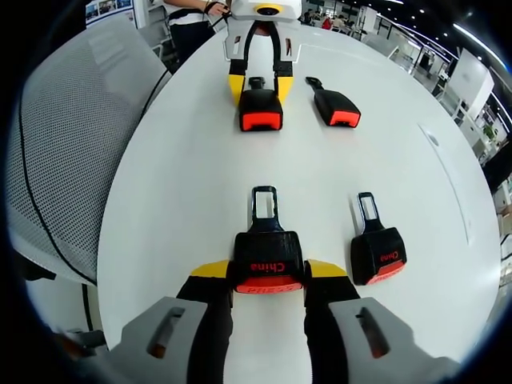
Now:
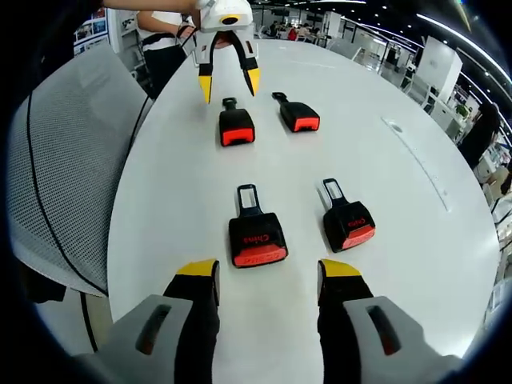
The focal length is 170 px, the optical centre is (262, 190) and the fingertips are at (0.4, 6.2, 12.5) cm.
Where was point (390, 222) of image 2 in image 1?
[418, 252]
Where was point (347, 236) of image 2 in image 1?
[376, 273]
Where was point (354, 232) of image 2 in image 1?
[384, 268]
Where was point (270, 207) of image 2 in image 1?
[290, 218]
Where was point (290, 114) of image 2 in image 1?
[327, 104]
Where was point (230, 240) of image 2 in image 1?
[235, 262]
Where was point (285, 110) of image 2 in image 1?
[320, 99]
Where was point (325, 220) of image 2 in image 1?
[353, 244]
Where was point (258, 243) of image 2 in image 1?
[269, 273]
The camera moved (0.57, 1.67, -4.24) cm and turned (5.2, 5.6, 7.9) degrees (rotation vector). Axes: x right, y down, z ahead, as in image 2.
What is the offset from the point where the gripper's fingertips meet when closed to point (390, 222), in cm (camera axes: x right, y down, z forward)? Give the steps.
Same point in image 1: (418, 252)
Lens distortion: too large to triangulate
Depth ≈ 18.3 cm
Right of the camera ≈ 17.8 cm
Down from the camera ≈ 4.3 cm
Offset = (right, down, depth) − fingertips = (17.8, 4.3, 18.3) − (0.4, 6.2, 12.5) = (17.4, -1.9, 5.8) cm
Between the fingers? no
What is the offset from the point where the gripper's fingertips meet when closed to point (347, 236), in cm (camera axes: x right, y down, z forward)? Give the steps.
Same point in image 1: (376, 273)
Lens distortion: too large to triangulate
Depth ≈ 14.8 cm
Right of the camera ≈ 8.5 cm
Down from the camera ≈ 4.5 cm
Offset = (right, down, depth) − fingertips = (8.5, 4.5, 14.8) − (0.4, 6.2, 12.5) = (8.1, -1.7, 2.3) cm
Between the fingers? no
